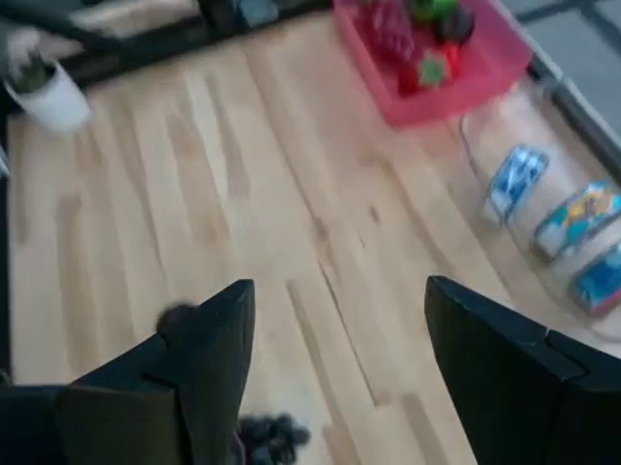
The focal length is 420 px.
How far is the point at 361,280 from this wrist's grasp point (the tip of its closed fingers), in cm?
36.6

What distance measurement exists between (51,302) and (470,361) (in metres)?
0.534

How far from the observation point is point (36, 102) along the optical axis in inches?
21.85

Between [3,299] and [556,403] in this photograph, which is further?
[3,299]

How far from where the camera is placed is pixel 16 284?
1.673 feet

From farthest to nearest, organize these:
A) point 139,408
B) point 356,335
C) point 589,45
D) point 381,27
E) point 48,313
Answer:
1. point 589,45
2. point 381,27
3. point 48,313
4. point 356,335
5. point 139,408

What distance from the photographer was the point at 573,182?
49.6 centimetres

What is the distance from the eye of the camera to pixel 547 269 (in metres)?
0.455

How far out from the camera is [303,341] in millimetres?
448

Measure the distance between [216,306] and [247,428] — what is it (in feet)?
1.162

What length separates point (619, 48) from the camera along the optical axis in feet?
5.439

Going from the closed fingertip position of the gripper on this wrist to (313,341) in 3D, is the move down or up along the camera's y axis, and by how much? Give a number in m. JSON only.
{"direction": "down", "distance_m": 0.098}

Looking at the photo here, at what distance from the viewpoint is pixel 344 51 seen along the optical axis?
0.627 metres

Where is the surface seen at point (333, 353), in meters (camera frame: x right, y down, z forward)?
(0.023, 0.126, 0.440)

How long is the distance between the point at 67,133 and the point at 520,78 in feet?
2.120

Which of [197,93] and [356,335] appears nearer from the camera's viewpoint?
[356,335]

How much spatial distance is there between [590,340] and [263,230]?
0.366 m

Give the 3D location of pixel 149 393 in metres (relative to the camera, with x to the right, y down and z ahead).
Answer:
(-0.021, 0.021, 0.054)

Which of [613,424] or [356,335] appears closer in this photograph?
[613,424]

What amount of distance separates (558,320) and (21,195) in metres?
0.679

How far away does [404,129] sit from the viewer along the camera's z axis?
1.816ft

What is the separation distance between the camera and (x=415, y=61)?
517mm

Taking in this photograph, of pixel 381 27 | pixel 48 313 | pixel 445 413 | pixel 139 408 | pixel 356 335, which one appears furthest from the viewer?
pixel 381 27

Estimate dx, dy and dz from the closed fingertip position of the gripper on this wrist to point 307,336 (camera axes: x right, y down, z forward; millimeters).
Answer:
(-14, 93, 340)

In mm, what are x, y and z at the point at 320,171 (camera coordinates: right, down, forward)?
(12, -78, 538)

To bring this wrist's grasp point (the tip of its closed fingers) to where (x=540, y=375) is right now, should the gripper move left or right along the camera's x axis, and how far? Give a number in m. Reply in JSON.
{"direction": "right", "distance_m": 0.025}

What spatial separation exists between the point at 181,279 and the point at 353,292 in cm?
20.0
